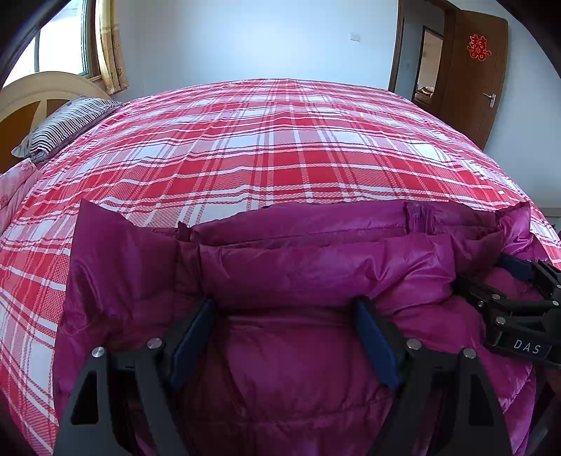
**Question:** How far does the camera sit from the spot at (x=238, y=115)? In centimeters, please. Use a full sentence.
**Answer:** The spot at (x=238, y=115) sits 37.6 cm from the camera.

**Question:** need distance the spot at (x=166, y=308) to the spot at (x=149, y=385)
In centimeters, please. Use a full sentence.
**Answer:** Measured in 3D, the distance from the spot at (x=166, y=308) to the spot at (x=149, y=385) is 6.3 cm.

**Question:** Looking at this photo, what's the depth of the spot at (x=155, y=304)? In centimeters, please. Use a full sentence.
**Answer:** Looking through the camera, the spot at (x=155, y=304) is about 10.1 cm away.

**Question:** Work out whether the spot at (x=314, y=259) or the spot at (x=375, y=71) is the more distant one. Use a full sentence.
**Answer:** In this photo, of the spot at (x=314, y=259) and the spot at (x=375, y=71), the more distant one is the spot at (x=375, y=71).

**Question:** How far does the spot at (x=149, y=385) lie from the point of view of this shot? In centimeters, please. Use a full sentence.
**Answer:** The spot at (x=149, y=385) appears at a camera distance of 4.6 cm.

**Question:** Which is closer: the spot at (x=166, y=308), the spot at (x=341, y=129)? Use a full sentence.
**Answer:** Comparing the spot at (x=166, y=308) with the spot at (x=341, y=129), the nearer to the camera is the spot at (x=166, y=308).

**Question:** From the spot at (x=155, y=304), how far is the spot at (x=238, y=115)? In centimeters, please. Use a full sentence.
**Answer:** The spot at (x=238, y=115) lies at a distance from the spot at (x=155, y=304) of about 39.8 cm.

